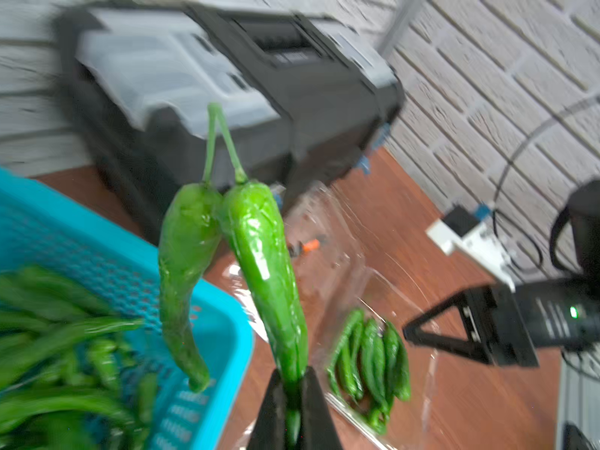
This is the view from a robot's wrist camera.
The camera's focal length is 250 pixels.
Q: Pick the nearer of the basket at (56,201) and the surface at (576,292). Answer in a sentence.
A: Of the basket at (56,201) and the surface at (576,292), the camera is closer to the basket at (56,201).
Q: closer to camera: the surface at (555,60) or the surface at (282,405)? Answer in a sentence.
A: Looking at the surface at (555,60) and the surface at (282,405), the camera sits closer to the surface at (282,405).
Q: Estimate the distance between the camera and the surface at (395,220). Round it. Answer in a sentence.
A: From the lens, the surface at (395,220) is about 51 cm away.
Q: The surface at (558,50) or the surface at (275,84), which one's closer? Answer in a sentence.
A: Of the surface at (275,84) and the surface at (558,50), the one in front from the camera's view is the surface at (275,84).
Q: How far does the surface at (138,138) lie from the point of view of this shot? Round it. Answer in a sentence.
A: The distance between the lens and the surface at (138,138) is 17 cm.
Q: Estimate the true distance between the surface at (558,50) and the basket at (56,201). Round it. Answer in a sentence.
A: The surface at (558,50) and the basket at (56,201) are 70 cm apart.
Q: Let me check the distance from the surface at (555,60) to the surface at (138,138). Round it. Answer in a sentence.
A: Going straight from the surface at (555,60) to the surface at (138,138) covers 63 cm.
